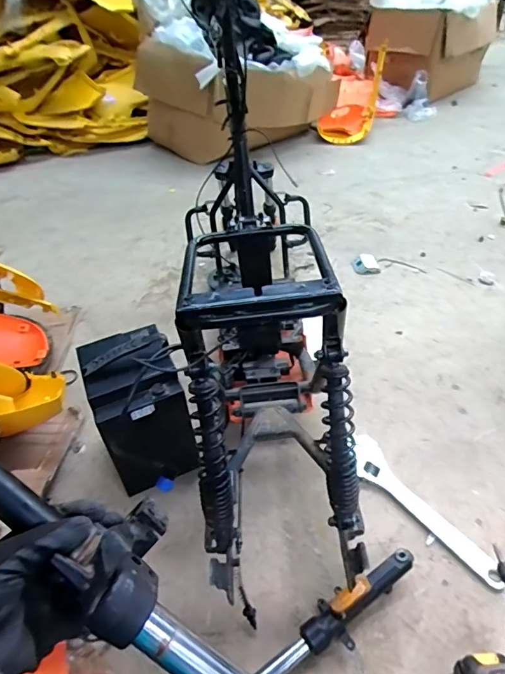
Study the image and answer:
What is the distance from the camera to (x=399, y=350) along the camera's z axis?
1195mm

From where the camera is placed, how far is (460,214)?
1675 millimetres

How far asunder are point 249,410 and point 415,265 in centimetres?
86.7

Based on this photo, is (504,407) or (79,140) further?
(79,140)

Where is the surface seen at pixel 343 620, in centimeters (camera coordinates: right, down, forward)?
(13.8, 42.5, 68.7)

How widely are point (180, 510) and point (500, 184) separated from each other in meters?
1.80

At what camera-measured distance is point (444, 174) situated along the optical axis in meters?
1.97

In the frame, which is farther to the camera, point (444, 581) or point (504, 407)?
point (504, 407)

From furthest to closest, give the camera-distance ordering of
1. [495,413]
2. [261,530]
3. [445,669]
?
[495,413] → [261,530] → [445,669]

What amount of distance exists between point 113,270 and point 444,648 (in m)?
1.21

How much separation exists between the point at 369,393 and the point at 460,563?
1.354ft

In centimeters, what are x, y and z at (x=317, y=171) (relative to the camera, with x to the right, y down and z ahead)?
(28.9, -73.2, 195.6)

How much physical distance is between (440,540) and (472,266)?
0.92 metres

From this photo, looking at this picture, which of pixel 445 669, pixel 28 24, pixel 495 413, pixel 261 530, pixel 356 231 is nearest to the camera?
pixel 445 669

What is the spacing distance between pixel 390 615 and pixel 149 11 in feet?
7.91

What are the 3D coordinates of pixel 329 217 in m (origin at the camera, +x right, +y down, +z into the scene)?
(0.295, -0.457, 1.690)

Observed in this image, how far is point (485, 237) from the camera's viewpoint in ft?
5.03

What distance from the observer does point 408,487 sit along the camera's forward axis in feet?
2.89

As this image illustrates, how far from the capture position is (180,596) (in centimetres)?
76.1

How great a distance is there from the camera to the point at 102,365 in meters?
0.76

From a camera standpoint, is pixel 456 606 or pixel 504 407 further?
pixel 504 407

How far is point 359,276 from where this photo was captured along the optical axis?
1.42 meters

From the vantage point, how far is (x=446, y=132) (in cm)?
224.4
